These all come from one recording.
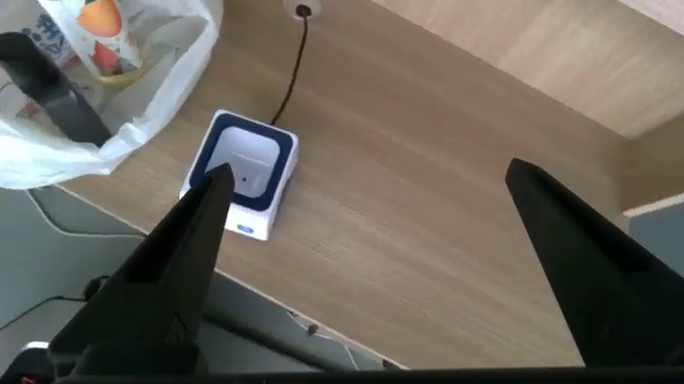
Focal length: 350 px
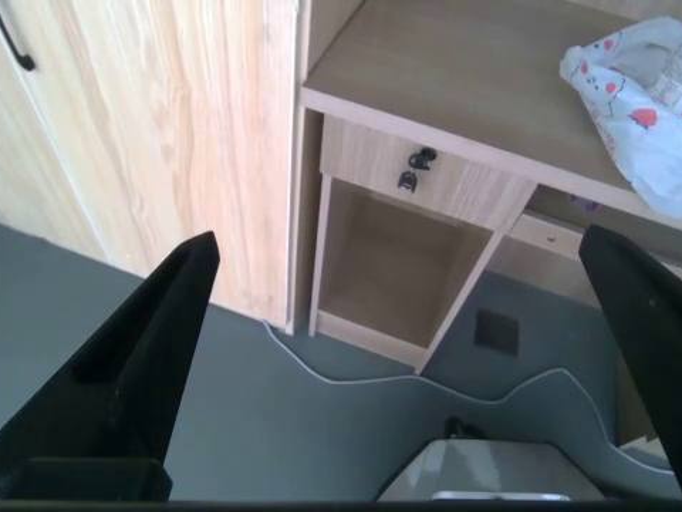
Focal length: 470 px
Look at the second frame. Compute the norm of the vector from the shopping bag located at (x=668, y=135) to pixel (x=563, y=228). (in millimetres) 168 mm
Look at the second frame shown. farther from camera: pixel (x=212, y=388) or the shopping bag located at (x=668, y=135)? pixel (x=212, y=388)
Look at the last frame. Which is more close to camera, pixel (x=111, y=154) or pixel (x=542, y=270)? pixel (x=111, y=154)
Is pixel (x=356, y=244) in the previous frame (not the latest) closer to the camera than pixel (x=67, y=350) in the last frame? yes
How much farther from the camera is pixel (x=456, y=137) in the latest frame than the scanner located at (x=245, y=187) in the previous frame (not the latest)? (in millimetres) 193 mm
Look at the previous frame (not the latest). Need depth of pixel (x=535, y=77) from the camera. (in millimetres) 509 mm
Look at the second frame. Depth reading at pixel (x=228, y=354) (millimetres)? 1064 mm
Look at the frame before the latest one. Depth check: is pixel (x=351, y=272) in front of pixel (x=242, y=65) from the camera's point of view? yes
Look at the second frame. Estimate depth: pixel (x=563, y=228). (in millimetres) 619 mm
